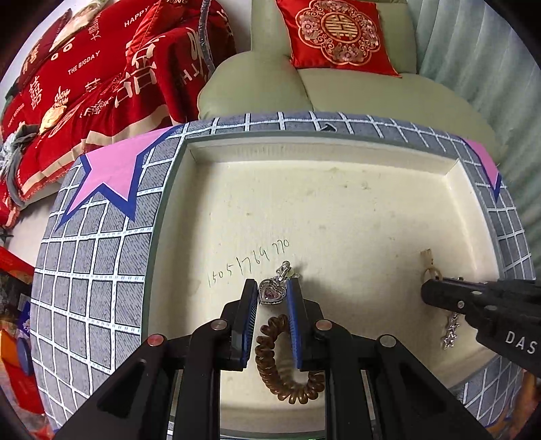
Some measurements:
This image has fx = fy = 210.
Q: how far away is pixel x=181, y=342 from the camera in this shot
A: The camera is 0.07 m from pixel x=181, y=342.
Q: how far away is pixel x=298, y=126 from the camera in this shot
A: The camera is 0.21 m from pixel x=298, y=126.
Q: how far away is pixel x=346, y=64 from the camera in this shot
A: The camera is 0.50 m from pixel x=346, y=64.
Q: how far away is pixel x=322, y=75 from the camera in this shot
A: The camera is 0.49 m from pixel x=322, y=75.
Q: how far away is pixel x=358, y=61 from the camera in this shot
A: The camera is 0.49 m from pixel x=358, y=61.
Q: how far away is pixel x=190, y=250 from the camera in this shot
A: The camera is 0.15 m from pixel x=190, y=250.
